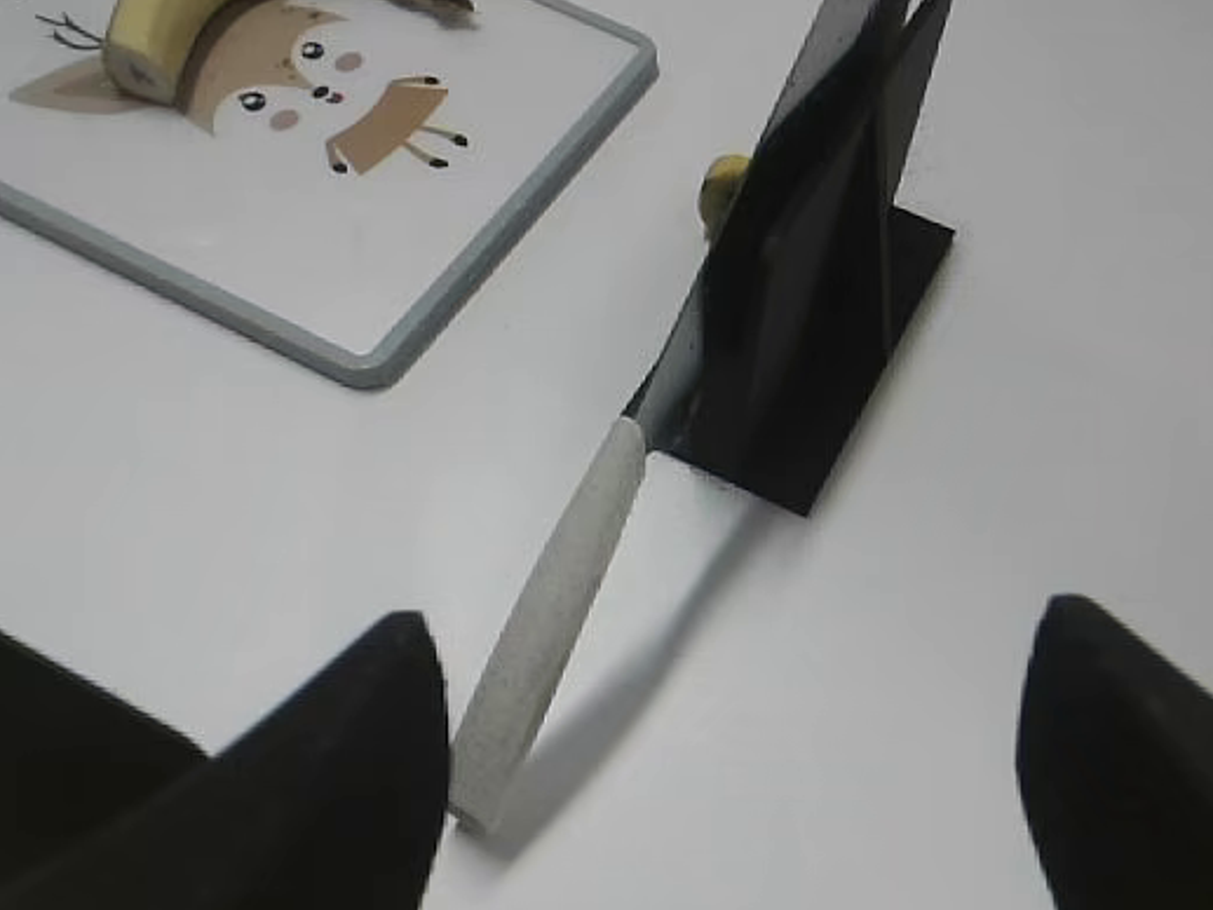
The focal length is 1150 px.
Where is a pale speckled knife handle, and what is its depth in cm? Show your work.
Position in the image: (517, 688)
Edges: (460, 818), (631, 419)
Apparent size = √((631 − 460)² + (818 − 419)²) = 434 px
Physical size ≈ 11.8 cm
Depth = focal length × physical size ÷ apparent size = 1150 × 11.8 ÷ 434 = 31.3 cm
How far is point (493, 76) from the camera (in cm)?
50.2
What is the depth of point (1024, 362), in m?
0.457
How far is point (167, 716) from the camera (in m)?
0.349
